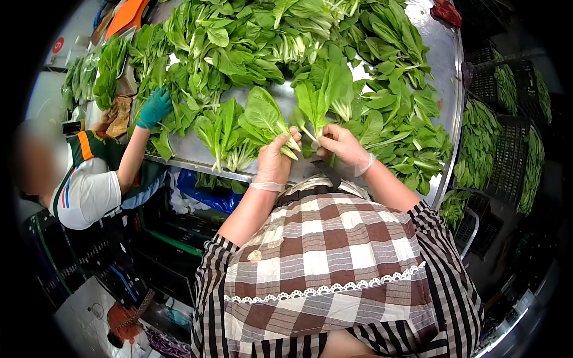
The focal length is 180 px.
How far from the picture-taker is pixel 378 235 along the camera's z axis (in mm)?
208

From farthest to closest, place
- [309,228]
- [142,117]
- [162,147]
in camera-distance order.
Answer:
1. [162,147]
2. [142,117]
3. [309,228]

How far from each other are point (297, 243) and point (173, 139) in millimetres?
559

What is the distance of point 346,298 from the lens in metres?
0.16

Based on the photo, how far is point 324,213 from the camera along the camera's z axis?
0.28 meters

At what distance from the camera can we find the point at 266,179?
36.8cm

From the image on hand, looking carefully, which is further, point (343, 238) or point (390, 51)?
point (390, 51)

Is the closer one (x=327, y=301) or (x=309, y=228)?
(x=327, y=301)

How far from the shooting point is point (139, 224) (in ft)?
3.36

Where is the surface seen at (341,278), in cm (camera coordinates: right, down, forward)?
(5.0, 11.1, 18.3)

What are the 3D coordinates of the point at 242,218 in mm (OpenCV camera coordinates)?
(-106, 73, 341)

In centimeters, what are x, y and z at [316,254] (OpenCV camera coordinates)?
(2.4, 8.9, 21.0)

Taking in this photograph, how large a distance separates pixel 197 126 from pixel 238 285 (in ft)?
1.45

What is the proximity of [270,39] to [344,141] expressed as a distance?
0.950ft

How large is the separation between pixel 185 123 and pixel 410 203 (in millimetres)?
638

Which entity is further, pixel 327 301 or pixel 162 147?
pixel 162 147

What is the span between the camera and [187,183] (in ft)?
2.55

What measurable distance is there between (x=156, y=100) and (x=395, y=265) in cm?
64.2

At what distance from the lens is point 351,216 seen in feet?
0.80

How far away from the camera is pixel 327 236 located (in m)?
0.23

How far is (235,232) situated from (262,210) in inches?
2.73

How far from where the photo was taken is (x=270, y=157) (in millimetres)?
363

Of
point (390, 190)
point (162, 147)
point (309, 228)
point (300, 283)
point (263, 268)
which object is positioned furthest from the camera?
point (162, 147)
